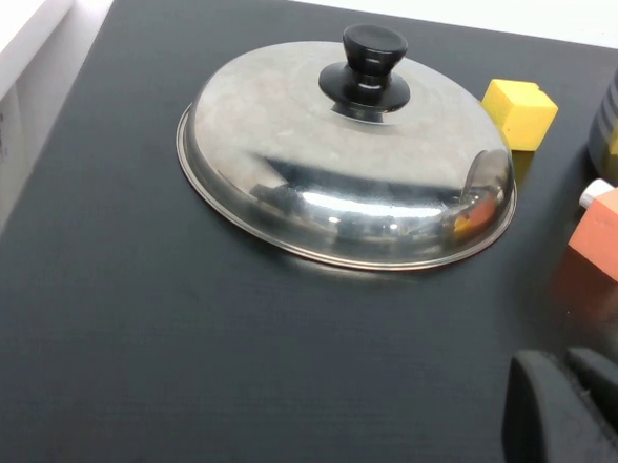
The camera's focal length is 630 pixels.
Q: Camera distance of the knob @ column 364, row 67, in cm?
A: 37 centimeters
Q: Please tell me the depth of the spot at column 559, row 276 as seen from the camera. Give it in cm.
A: 37 centimeters
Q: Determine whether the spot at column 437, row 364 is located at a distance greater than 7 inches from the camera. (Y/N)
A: Y
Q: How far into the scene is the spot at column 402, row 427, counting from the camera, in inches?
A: 11 inches
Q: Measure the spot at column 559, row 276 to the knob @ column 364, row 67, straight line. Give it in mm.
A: 167 millimeters
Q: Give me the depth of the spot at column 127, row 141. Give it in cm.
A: 41 centimeters
